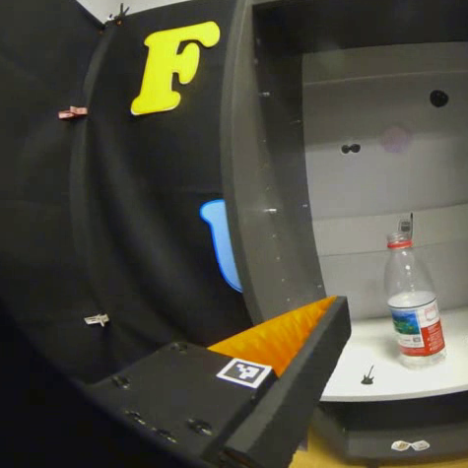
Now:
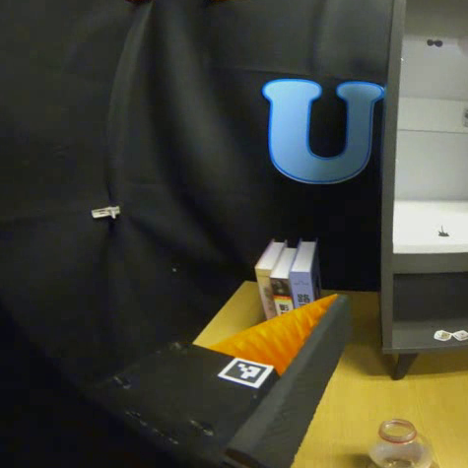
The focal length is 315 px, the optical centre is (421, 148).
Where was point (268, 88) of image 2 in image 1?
[204, 210]
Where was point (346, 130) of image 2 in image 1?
hidden
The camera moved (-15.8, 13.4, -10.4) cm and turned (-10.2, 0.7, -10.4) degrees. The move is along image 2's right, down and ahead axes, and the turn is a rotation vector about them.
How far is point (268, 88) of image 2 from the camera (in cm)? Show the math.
Match in image 1: (204, 210)
Lens distortion: too large to triangulate
Depth by eye ≈ 74.0 cm
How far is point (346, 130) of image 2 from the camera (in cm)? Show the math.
Match in image 1: hidden, so can't triangulate
Depth by eye ≈ 78.9 cm
